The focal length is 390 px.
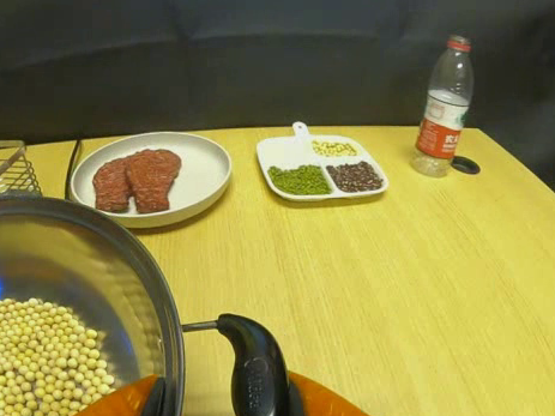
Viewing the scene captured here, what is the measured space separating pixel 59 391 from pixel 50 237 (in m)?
0.105

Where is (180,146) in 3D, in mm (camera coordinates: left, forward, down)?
(139, 542, -102)

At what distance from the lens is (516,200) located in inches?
19.57

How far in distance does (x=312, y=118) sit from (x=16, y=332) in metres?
0.573

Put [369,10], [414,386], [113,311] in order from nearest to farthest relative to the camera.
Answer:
[113,311] → [414,386] → [369,10]

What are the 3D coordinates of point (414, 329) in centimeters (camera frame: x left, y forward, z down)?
(-12.7, 31.6, 12.0)

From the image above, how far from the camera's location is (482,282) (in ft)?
1.195

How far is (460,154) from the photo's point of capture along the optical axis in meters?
0.606

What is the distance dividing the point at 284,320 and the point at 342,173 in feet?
0.845

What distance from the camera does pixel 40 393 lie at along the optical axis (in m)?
0.155

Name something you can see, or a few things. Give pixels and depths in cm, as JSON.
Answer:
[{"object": "wooden table", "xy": [459, 283], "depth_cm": 36.4}]

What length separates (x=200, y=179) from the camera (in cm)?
48.9

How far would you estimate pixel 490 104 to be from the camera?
2.164 ft

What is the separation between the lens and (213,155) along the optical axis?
1.696ft

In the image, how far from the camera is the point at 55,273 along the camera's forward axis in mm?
205

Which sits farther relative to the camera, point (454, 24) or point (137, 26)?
point (454, 24)

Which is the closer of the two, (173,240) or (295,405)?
(295,405)

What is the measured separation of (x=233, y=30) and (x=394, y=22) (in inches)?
10.53
